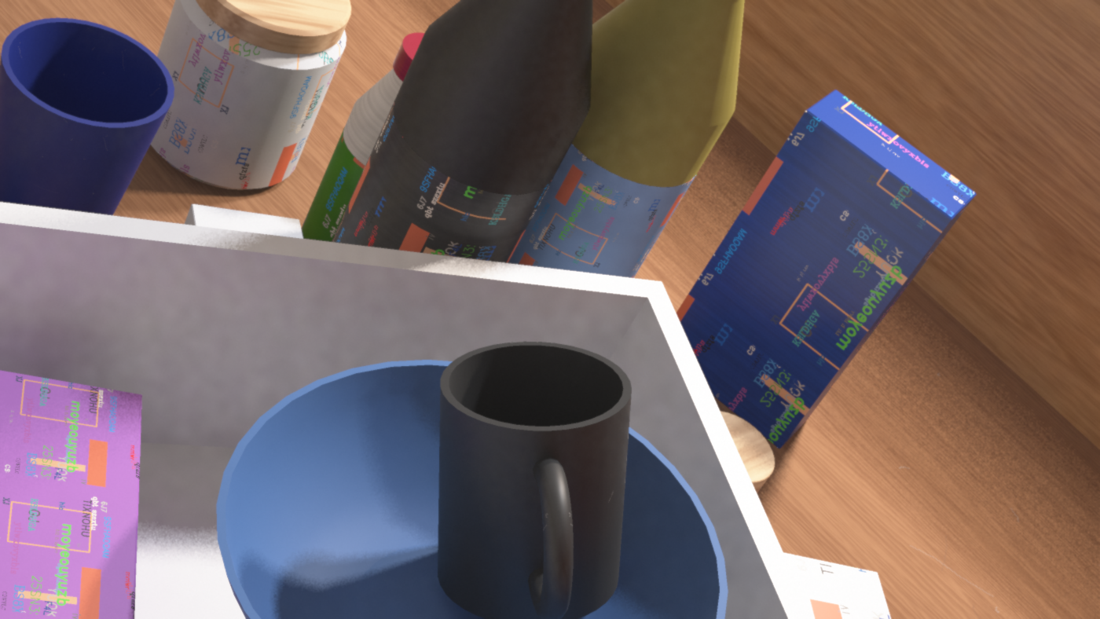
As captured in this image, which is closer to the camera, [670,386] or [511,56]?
[511,56]

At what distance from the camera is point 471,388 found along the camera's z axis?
0.611 m

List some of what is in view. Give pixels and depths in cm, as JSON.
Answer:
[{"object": "mug", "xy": [530, 477], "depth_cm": 56.5}, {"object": "cup", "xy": [81, 87], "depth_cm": 77.7}]

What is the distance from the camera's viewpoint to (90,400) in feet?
2.043

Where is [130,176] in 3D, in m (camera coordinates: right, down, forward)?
(-0.192, -0.061, 0.759)

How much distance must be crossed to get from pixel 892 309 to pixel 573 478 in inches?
20.53

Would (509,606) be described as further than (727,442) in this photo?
No

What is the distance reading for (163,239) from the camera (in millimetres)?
635

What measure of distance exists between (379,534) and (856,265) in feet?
1.020

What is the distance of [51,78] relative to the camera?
0.769 m

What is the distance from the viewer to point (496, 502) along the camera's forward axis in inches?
22.51

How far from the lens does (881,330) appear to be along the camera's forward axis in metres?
1.022

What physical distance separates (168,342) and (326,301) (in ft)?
0.216

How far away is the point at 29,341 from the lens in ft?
2.140

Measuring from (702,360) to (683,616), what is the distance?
1.021ft

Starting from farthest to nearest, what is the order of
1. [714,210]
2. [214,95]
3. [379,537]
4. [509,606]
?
[714,210] → [214,95] → [379,537] → [509,606]

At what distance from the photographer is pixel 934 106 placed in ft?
3.406

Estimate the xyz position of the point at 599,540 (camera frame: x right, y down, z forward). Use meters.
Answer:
(0.017, 0.082, 0.588)
